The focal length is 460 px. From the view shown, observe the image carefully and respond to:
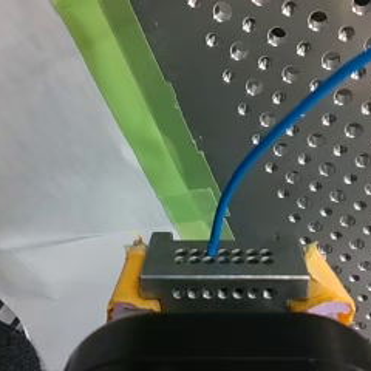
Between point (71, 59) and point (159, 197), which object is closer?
point (71, 59)

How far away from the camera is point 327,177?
0.863 feet

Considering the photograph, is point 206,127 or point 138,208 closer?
point 206,127

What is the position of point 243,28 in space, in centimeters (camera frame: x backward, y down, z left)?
(-22.6, -7.6, -2.8)

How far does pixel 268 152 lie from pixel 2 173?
8.12 inches

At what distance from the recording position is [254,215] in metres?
0.30

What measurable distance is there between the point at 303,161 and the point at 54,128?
159 millimetres

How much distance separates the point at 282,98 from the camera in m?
0.24

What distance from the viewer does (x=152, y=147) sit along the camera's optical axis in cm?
28.6

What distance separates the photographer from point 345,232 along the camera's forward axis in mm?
284

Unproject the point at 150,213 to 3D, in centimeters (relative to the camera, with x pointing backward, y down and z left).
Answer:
(-32.5, 2.0, 2.4)

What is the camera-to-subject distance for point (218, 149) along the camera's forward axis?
0.27 metres

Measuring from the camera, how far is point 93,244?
1.225 ft

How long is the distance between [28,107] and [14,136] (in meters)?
0.03

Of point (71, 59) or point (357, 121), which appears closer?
point (357, 121)

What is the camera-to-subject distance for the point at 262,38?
0.741 ft

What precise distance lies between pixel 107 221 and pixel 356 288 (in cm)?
18.4

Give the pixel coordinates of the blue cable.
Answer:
(319, 93)
